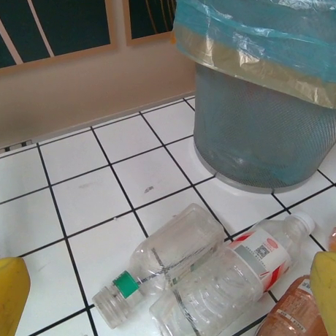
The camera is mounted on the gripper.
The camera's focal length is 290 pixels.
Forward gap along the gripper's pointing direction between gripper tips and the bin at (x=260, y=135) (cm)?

25.2 cm

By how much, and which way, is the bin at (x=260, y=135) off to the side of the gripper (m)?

Right: 0.114 m

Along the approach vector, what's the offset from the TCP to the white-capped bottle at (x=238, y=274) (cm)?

14.9 cm

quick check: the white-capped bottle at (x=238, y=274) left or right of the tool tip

Right

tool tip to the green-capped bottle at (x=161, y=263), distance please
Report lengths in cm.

23.8 cm

